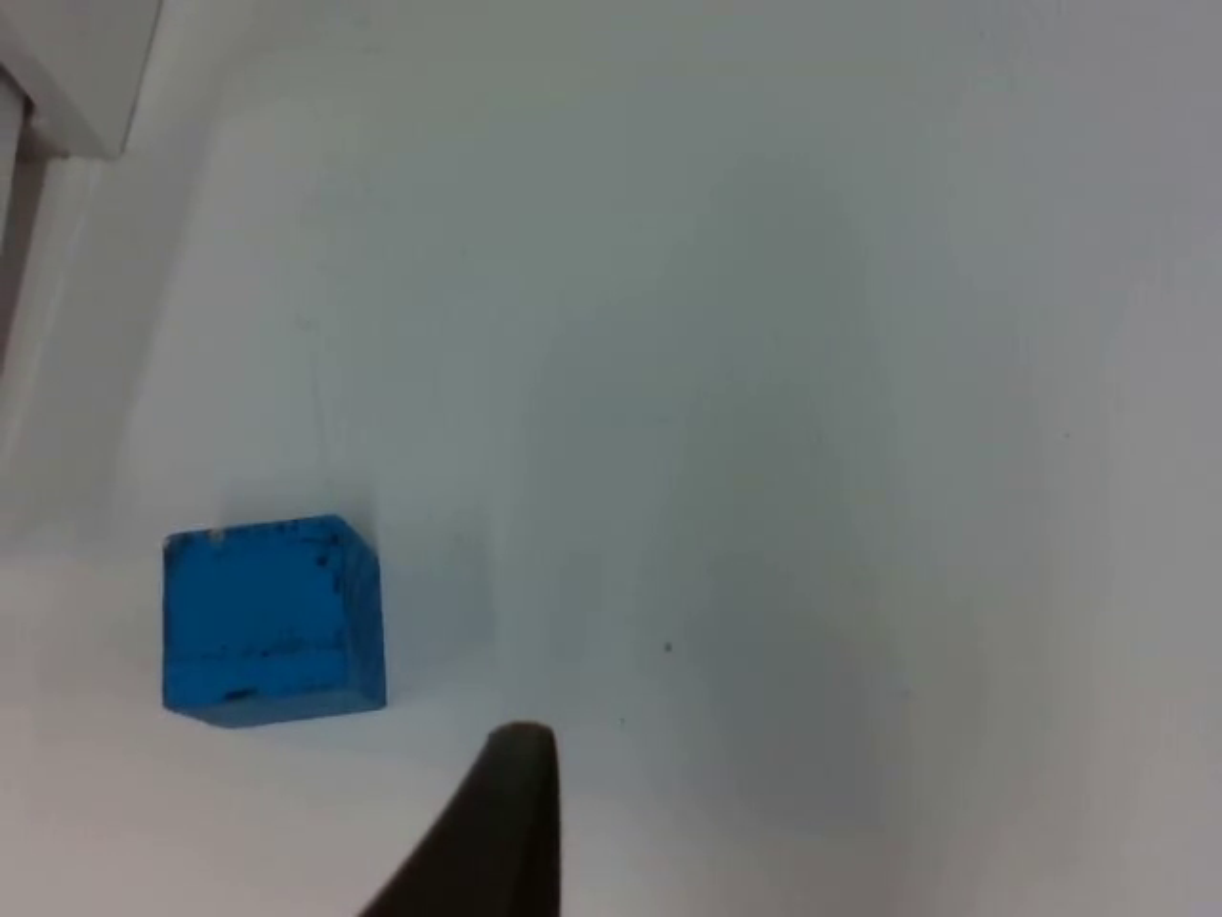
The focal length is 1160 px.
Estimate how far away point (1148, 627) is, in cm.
36.6
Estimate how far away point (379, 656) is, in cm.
35.7
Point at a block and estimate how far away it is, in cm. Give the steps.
Location: (273, 619)
Edge pixels: (163, 631), (382, 614)
Apparent size = √((382 − 163)² + (631 − 614)²) = 220 px
Actual size ≈ 6.5 cm
Distance from the camera = focal length × actual size ÷ apparent size = 1160 × 6.5 ÷ 220 = 34.3 cm
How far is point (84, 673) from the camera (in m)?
0.366
